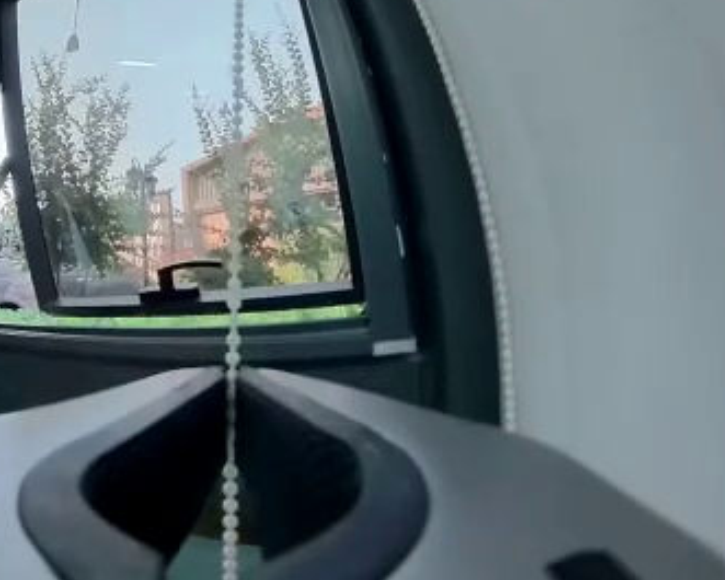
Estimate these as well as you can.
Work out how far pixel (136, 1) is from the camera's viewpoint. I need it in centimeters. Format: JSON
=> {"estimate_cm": 33.2}
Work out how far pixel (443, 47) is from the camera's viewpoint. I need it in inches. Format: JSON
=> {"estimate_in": 8.0}
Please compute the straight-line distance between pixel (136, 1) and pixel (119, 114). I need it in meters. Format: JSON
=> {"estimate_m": 0.219}
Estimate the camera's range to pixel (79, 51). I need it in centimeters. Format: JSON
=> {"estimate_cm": 34.6}
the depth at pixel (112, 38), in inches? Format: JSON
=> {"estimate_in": 13.8}
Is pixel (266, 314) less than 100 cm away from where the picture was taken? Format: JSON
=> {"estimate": true}
